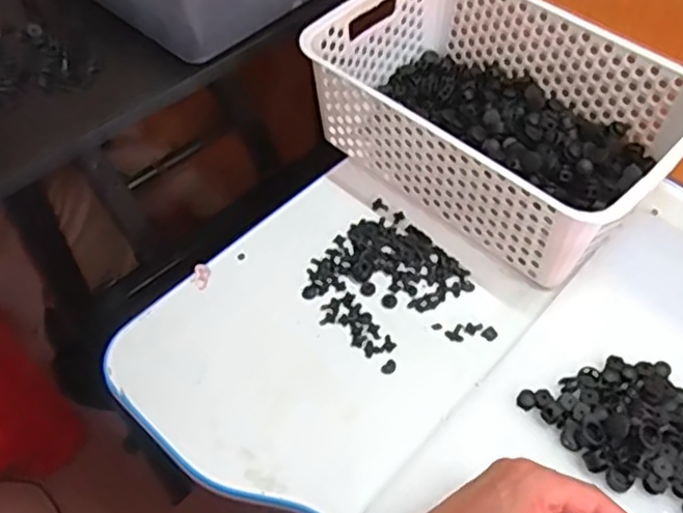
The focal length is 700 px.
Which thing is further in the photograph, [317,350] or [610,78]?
[610,78]

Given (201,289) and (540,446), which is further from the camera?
(201,289)

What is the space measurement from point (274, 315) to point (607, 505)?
0.922ft

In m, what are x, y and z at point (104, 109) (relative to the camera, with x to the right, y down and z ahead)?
(-0.190, -0.118, 0.561)

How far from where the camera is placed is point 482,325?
0.558m

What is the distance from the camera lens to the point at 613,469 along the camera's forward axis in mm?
471

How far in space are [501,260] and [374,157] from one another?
0.147m

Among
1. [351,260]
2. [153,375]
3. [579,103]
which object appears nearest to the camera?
[153,375]

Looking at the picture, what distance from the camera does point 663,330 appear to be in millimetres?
538

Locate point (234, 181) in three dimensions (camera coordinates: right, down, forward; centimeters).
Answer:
(-12.3, -8.6, 80.1)

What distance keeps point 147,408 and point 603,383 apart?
33.7 centimetres

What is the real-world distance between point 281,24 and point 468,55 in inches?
8.01

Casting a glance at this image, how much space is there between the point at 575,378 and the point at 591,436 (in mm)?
48

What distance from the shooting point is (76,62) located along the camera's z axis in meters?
0.589

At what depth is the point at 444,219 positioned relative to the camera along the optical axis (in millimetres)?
616

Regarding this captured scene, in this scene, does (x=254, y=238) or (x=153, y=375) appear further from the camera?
(x=254, y=238)

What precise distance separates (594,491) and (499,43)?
0.452 m

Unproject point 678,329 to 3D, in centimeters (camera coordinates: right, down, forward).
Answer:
(26.1, 5.6, 53.8)

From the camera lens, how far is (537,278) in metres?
0.569

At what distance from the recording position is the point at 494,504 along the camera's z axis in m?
0.399

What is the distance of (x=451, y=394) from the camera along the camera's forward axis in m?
0.523

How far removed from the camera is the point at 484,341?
0.550 m

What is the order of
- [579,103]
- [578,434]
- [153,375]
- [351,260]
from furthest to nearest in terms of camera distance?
[579,103]
[351,260]
[153,375]
[578,434]
